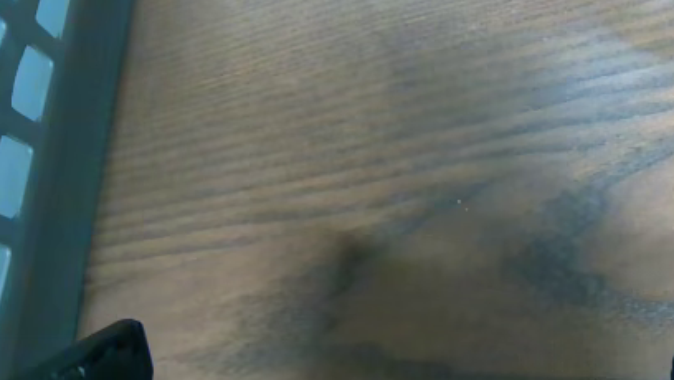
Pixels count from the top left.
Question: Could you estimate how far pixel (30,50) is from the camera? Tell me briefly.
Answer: The camera sees pixel (30,50) at a depth of 208 mm.

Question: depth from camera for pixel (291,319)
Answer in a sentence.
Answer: The distance from the camera to pixel (291,319) comes out to 197 mm.

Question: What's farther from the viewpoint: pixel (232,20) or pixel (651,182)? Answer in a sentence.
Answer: Seen from the camera, of pixel (232,20) and pixel (651,182) the further one is pixel (232,20).

